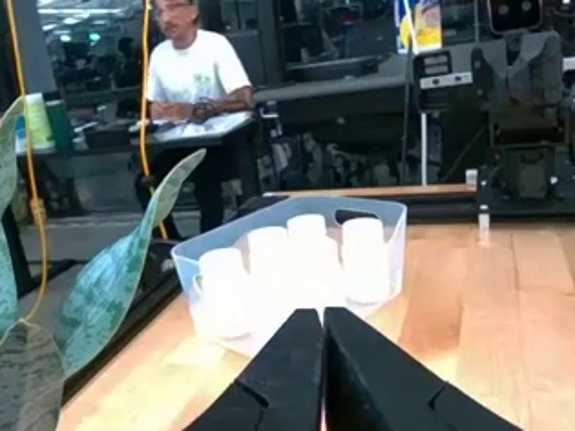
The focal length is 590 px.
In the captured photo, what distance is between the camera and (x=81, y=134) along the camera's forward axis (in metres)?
2.382

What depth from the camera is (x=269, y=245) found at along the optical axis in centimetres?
54.6

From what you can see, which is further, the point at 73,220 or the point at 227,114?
the point at 73,220

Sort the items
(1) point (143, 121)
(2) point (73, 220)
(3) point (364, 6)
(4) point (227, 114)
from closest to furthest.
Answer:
1. (1) point (143, 121)
2. (4) point (227, 114)
3. (3) point (364, 6)
4. (2) point (73, 220)

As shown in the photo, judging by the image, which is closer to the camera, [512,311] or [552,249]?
[512,311]

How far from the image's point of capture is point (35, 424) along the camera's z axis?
0.613ft

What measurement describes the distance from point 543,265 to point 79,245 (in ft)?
10.054

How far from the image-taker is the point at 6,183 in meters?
0.197

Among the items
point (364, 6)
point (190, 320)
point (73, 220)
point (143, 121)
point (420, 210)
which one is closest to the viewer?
point (190, 320)

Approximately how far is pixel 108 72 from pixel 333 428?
12.374ft

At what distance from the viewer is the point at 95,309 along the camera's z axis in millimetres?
213

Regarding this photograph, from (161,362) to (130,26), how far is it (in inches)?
132.99

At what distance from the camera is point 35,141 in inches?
90.13

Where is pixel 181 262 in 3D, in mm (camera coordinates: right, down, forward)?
(-92, 40, 505)

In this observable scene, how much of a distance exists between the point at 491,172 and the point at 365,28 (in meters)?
2.465

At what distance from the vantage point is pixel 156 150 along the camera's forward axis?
2.135 metres

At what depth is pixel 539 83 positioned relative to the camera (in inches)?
21.97

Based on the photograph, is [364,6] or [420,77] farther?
[364,6]

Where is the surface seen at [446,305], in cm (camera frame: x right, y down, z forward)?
(13.9, 8.0, 53.1)

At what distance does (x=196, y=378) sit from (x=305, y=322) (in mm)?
388

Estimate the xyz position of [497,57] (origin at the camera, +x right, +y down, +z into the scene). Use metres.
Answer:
(0.196, -0.148, 0.573)

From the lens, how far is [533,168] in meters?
0.694

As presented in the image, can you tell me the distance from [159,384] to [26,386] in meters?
0.303
